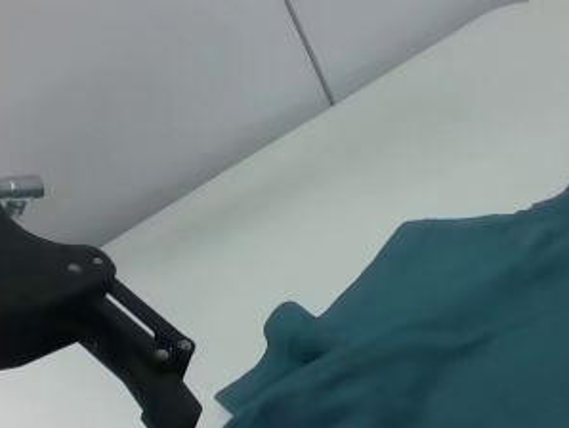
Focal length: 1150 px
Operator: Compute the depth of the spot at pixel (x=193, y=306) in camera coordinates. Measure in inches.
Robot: ~27.7 inches
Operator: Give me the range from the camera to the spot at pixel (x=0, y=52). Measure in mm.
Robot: ~813 millimeters
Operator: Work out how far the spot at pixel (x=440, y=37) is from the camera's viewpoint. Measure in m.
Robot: ~0.923 meters
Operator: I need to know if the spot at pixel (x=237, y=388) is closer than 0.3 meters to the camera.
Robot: No
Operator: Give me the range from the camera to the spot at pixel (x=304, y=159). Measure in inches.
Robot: ~32.3 inches
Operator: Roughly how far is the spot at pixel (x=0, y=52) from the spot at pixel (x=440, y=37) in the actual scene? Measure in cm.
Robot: ~33.9 centimeters
